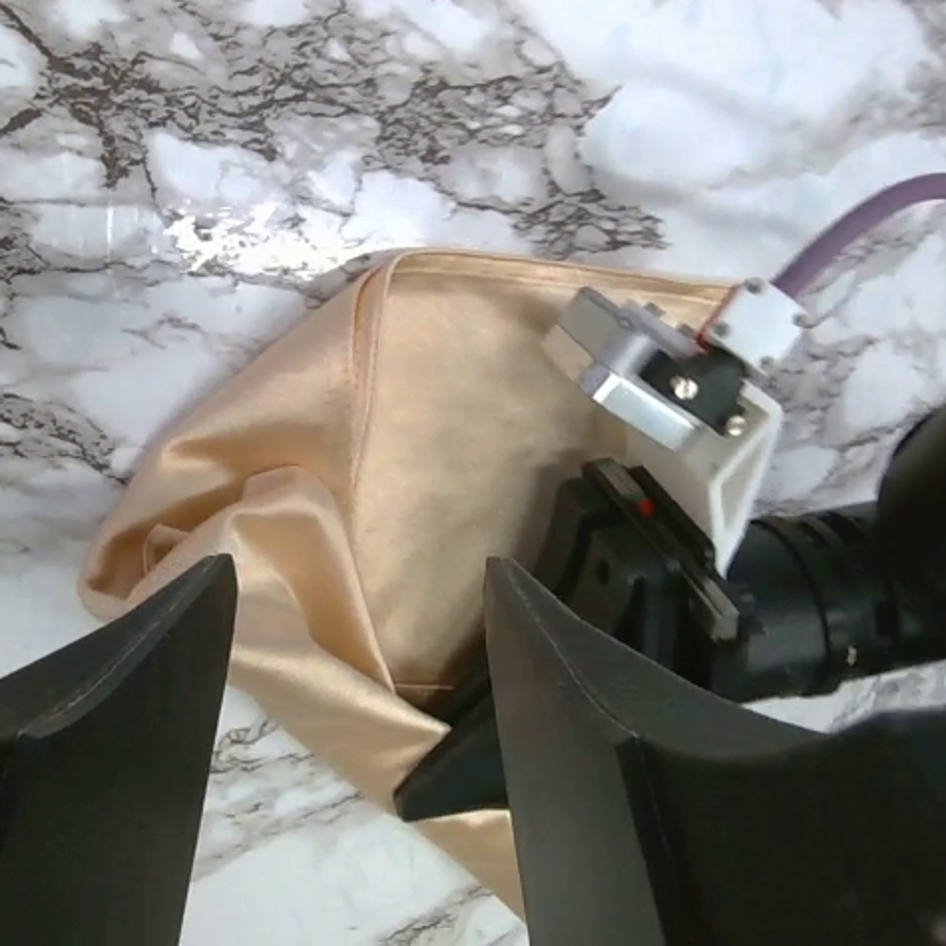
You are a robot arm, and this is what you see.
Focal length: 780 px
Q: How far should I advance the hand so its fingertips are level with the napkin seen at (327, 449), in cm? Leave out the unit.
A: 7.4
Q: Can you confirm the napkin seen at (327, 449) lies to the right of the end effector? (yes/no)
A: No.
